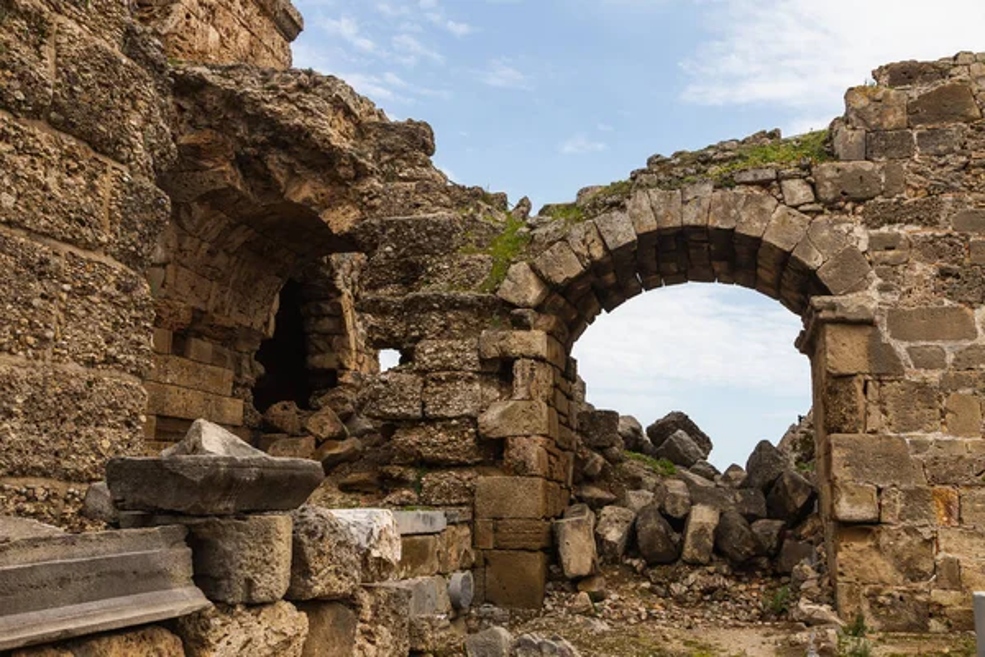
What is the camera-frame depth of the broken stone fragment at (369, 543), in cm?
376.2
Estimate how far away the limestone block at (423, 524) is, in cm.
636.3
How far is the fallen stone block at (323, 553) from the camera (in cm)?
312.9
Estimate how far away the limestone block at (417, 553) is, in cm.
629.3
